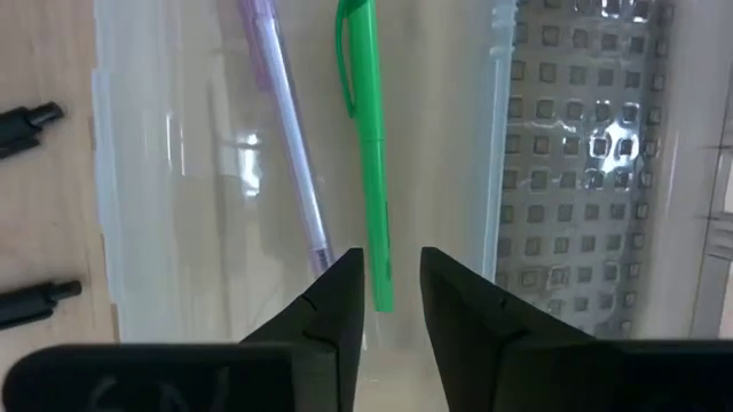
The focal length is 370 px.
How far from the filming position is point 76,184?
0.141 meters

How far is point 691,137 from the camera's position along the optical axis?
19.1 centimetres

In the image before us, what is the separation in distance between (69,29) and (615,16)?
23.8 cm

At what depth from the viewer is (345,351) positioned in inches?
2.57

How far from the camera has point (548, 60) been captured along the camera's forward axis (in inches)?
6.94

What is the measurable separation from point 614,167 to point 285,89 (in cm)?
17.0

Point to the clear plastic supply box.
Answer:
[173,172]

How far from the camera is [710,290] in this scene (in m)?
0.192

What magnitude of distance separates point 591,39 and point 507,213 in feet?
0.309

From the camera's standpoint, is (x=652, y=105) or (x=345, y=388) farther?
(x=652, y=105)

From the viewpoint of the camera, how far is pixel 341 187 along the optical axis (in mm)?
163

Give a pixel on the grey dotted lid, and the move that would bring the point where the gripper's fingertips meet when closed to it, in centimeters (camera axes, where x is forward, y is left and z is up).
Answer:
[584,172], offset (8.0, -10.2, 3.6)

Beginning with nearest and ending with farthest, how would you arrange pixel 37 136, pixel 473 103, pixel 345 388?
pixel 345 388
pixel 37 136
pixel 473 103

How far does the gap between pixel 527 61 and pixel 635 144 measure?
0.078m

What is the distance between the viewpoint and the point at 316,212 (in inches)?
6.32

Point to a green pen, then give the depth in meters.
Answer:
(367, 161), 0.154 meters

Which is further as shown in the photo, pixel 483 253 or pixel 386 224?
pixel 483 253

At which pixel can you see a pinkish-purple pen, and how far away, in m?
[294, 150], 0.156 m

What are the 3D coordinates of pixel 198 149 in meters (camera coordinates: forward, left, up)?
(0.150, 0.067, 0.023)

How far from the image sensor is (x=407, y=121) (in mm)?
167

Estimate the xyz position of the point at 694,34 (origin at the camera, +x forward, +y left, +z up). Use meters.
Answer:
(0.187, -0.167, 0.087)
